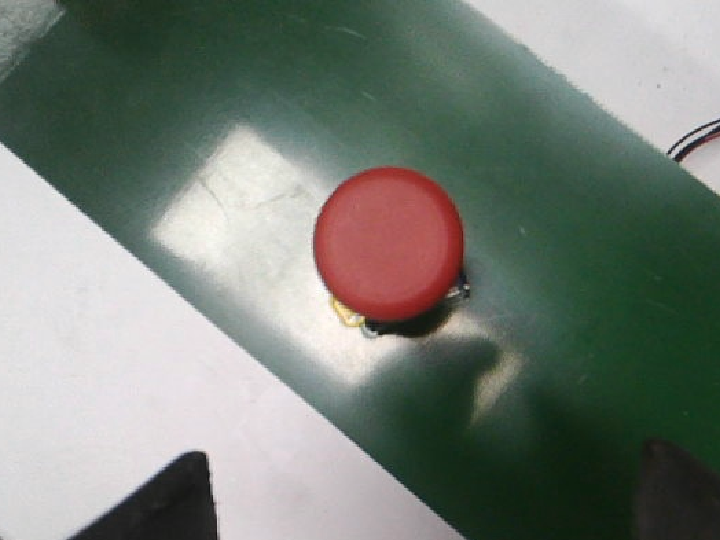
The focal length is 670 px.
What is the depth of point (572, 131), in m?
0.241
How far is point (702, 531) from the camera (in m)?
0.091
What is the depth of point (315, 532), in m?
0.305
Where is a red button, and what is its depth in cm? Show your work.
Position in the image: (388, 241)
Opposite edges: (389, 168), (389, 320)
Apparent span = 320 - 168 = 152 px
Physical span ≈ 3.4 cm
Depth = focal length × physical span / apparent span = 670 × 3.4 / 152 = 15.0 cm
